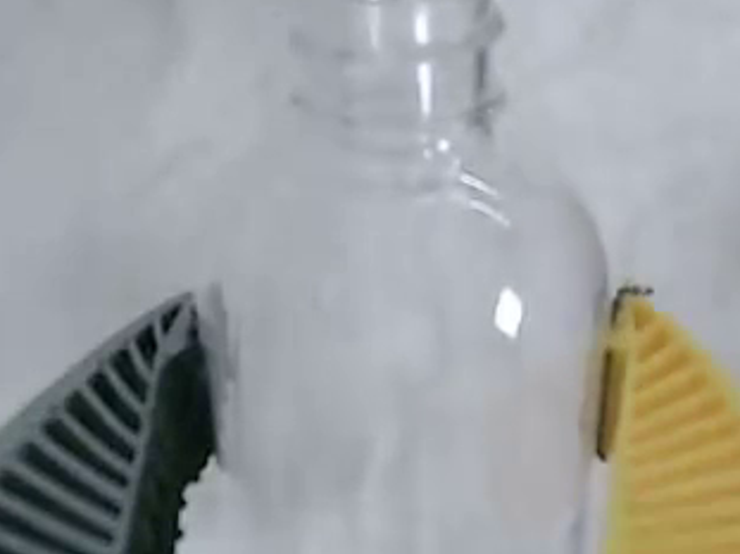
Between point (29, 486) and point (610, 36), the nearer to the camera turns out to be point (29, 486).
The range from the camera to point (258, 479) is 13.7cm.
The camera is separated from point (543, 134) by 18.3cm.
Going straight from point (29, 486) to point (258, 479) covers 4.3cm.
